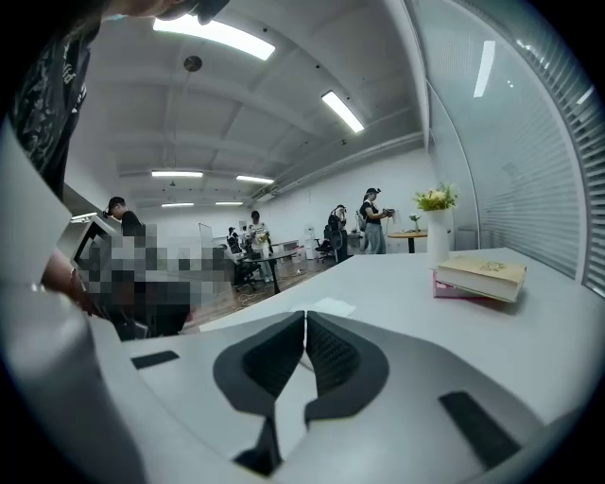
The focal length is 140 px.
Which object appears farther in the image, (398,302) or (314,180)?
(314,180)

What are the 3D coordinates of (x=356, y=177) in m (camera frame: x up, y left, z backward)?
(1.916, -1.529, -3.879)

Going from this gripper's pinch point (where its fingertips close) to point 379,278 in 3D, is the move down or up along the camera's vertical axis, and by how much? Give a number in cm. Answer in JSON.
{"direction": "down", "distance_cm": 9.2}

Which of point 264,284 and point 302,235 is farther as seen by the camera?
point 302,235

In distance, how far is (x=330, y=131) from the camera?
353.5 cm

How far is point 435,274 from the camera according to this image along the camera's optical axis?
1.160ft

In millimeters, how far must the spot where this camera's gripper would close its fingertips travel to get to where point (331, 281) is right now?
508

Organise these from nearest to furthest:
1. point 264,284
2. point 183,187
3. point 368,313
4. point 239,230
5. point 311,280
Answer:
point 368,313 < point 311,280 < point 264,284 < point 183,187 < point 239,230

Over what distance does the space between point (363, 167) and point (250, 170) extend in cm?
399.6

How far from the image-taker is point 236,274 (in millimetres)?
2954

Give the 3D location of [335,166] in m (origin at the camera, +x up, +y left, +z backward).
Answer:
(2.141, -0.852, -3.748)

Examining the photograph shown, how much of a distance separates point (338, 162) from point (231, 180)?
417.3cm

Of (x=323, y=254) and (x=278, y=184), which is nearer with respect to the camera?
(x=323, y=254)

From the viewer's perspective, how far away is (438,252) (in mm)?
444

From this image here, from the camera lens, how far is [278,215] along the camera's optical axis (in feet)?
21.609

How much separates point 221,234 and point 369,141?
640.5 centimetres

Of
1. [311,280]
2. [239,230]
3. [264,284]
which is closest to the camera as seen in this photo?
[311,280]

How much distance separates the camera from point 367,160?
3582 mm

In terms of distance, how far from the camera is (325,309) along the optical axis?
284 mm

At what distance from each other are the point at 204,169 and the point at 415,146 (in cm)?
622.5

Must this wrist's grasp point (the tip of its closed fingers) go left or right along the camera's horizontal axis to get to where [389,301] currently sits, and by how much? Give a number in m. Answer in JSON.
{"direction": "right", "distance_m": 0.241}

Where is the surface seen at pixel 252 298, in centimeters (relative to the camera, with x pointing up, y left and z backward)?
(-101.2, 93.7, -237.2)

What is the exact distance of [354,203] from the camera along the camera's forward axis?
13.177 feet

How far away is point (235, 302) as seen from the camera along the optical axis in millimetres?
2287

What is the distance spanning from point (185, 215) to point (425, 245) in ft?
26.493

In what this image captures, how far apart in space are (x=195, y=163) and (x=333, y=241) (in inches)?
191.91

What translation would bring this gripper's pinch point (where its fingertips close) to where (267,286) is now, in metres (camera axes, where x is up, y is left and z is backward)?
(-0.914, 0.790, -2.816)
